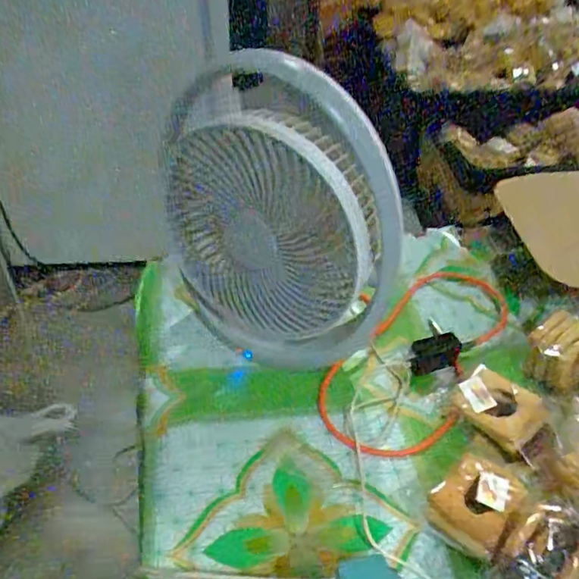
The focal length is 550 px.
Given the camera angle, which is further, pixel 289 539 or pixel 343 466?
pixel 343 466

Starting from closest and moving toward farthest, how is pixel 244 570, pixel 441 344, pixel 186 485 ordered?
pixel 244 570 → pixel 186 485 → pixel 441 344

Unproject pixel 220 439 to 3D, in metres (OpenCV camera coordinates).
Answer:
(-0.062, 0.135, 0.497)

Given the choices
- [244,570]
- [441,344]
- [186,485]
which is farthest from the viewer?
[441,344]

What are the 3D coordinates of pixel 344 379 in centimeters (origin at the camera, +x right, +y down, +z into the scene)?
(5.5, 9.1, 55.7)

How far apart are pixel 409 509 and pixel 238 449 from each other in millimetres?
156

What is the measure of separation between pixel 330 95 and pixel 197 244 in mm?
218

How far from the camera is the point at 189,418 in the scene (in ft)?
1.672

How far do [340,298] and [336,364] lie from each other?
116mm

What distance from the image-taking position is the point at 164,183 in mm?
475

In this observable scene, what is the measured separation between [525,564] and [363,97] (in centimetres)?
45.7

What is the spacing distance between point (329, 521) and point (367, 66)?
429 millimetres

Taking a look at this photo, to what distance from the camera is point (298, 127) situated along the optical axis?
0.440 metres

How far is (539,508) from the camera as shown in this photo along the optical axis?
0.418 meters

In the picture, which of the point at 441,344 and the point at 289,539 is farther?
the point at 441,344

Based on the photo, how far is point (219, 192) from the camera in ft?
1.572

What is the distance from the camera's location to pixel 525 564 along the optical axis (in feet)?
1.264

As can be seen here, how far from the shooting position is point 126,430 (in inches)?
19.50

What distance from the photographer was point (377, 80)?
597 mm

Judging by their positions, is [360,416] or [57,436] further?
[360,416]

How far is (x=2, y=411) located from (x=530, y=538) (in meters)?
0.428

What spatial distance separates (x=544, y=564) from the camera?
1.266 feet

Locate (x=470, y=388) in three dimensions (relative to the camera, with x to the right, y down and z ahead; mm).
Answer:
(166, 91, 508)
